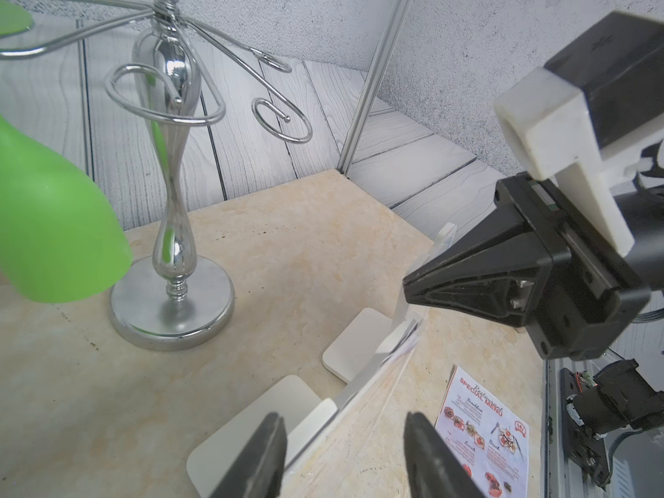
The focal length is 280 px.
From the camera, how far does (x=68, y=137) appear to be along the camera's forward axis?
344 millimetres

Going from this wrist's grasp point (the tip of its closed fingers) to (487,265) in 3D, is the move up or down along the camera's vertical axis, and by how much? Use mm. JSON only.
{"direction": "up", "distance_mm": 47}

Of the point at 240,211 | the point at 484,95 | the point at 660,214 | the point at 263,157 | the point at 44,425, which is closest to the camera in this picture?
the point at 660,214

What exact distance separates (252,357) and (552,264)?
0.34m

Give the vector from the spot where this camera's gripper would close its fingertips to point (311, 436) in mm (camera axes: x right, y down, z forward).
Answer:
(-12, 31, 41)

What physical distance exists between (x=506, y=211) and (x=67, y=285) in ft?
1.02

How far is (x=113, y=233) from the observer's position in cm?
23.4

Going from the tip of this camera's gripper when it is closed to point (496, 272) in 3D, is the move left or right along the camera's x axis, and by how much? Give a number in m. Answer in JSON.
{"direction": "right", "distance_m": 0.084}

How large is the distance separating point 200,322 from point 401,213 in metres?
0.67

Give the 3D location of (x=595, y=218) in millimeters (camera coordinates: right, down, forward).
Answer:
(123, -13, 127)

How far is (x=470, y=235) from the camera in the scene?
0.16 metres

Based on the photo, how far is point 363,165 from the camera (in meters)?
0.89

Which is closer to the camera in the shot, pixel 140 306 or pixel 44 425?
pixel 44 425

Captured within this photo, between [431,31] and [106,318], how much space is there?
2.762 feet

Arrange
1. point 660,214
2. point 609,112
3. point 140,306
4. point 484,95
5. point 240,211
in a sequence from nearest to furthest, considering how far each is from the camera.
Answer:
point 609,112
point 660,214
point 140,306
point 240,211
point 484,95

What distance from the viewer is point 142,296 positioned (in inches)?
13.86

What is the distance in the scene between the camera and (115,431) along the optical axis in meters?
0.27

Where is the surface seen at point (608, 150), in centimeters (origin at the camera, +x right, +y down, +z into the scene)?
(9.4, -3.1, 9.4)

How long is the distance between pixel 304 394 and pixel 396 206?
644 millimetres

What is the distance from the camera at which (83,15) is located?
0.31m

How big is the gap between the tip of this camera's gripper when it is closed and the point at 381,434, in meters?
0.31

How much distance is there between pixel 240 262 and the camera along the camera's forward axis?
0.48 metres

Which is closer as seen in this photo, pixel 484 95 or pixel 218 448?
pixel 218 448

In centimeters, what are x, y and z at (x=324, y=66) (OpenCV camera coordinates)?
(-1.5, -37.1, 62.6)

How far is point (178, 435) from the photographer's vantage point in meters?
0.28

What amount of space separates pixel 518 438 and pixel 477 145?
606 mm

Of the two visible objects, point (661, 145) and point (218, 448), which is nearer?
point (661, 145)
